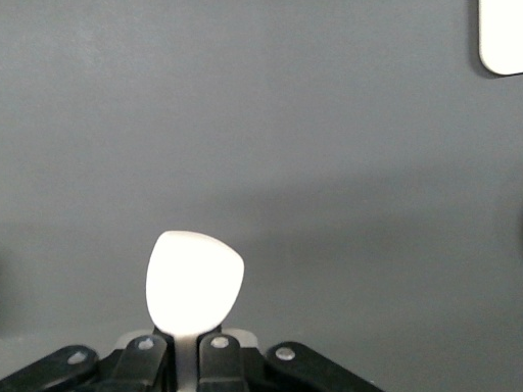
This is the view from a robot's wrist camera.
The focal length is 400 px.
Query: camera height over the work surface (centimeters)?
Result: It's 50.0 cm up.
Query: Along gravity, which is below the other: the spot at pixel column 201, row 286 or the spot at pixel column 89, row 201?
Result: The spot at pixel column 89, row 201 is lower.
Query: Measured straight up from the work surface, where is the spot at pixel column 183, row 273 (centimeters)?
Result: It's 35.8 cm up.
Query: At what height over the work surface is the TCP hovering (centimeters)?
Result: The drop is 35.1 cm.
